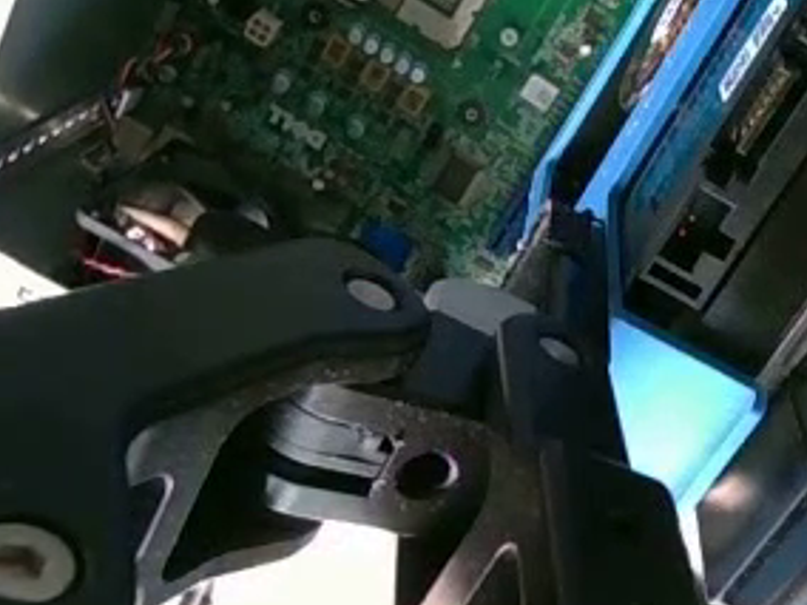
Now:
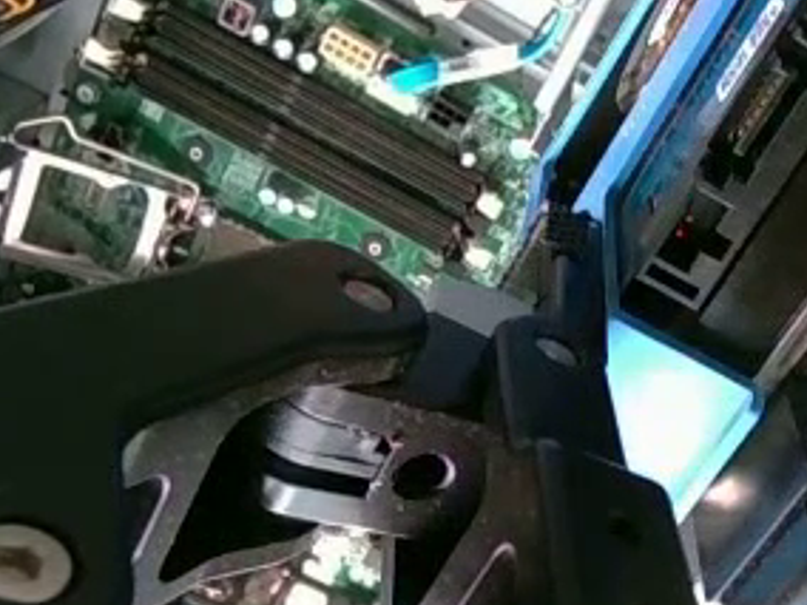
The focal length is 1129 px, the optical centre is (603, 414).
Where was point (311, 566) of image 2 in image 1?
hidden
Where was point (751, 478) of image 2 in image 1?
moved
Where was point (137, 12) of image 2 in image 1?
out of view
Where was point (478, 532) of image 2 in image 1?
on the gripper
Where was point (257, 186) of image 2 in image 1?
out of view
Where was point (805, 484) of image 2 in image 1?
on the gripper
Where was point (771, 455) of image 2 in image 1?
on the gripper
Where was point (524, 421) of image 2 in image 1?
on the gripper
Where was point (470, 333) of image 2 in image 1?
on the gripper
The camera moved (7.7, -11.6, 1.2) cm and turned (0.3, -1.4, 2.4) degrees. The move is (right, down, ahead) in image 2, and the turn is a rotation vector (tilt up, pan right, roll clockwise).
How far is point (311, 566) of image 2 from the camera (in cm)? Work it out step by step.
Match in image 1: hidden, so can't triangulate
Depth by eye ≈ 51.5 cm
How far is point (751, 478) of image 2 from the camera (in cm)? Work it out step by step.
Match in image 1: it moved, so can't triangulate
Depth by eye ≈ 14.6 cm
